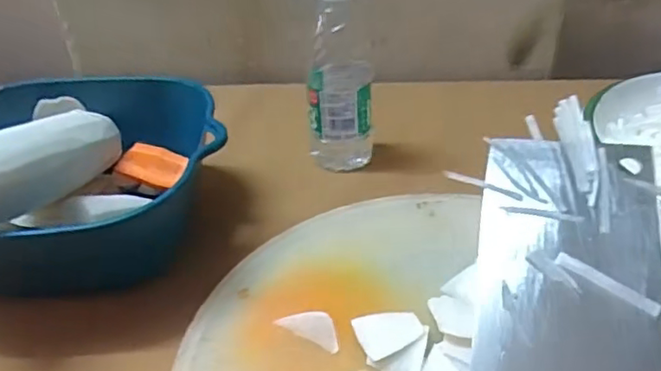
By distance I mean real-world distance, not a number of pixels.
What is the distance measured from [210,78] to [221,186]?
0.25 metres

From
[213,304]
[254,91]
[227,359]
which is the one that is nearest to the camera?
[227,359]

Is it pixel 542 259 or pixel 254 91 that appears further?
pixel 254 91

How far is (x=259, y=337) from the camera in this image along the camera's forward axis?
0.38 m

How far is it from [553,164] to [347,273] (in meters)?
0.18

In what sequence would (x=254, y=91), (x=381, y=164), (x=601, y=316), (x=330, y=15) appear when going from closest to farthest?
1. (x=601, y=316)
2. (x=330, y=15)
3. (x=381, y=164)
4. (x=254, y=91)

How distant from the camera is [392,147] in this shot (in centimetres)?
58.3

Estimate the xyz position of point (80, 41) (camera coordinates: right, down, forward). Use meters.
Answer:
(-0.283, -0.163, 0.716)

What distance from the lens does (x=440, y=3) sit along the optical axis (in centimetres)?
70.5

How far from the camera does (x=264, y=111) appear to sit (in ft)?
2.08

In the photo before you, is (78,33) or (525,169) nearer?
(525,169)

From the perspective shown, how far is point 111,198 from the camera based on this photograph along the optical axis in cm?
45.9

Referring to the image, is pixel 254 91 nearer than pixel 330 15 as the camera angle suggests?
No

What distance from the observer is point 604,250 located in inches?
10.22

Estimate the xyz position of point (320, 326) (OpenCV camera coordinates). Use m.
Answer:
(-0.006, 0.091, 0.388)

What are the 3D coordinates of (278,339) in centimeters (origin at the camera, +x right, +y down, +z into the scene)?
(-3.3, 9.8, 38.3)

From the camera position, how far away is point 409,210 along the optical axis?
480 mm

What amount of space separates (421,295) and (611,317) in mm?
162

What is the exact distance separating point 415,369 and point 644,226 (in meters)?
0.16

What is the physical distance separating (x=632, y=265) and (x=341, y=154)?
13.64 inches

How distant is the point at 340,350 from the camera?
14.67 inches

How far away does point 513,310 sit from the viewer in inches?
9.96

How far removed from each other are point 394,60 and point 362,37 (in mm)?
49
